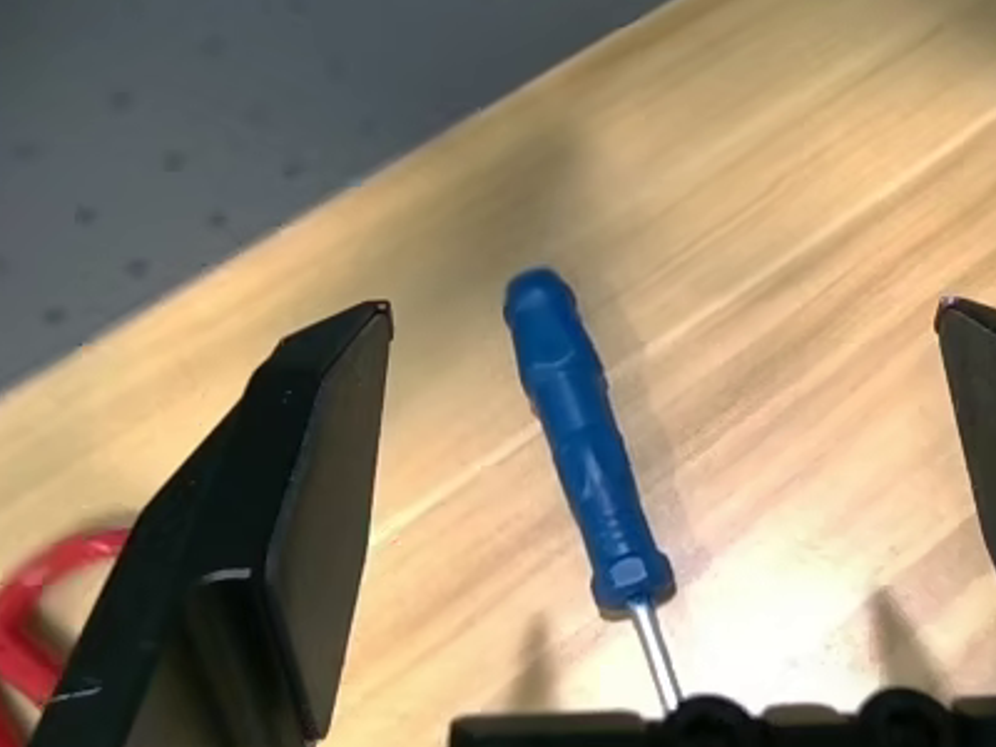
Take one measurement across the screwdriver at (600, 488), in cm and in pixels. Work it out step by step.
Physical span ≈ 1.6 cm
Edge pixels: (569, 499), (632, 478)
Span in the image = sqrt((632 - 569)^2 + (499 - 478)^2) = 66 px
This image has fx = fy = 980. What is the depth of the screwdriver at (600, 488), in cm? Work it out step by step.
Depth = focal length * physical span / span in the image = 980 * 1.6 / 66 = 23.8 cm
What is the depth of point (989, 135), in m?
0.288
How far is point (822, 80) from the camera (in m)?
0.302
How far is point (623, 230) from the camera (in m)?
0.278
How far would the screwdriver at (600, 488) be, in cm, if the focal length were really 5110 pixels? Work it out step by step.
Depth = focal length * physical span / span in the image = 5110 * 1.6 / 66 = 123.9 cm
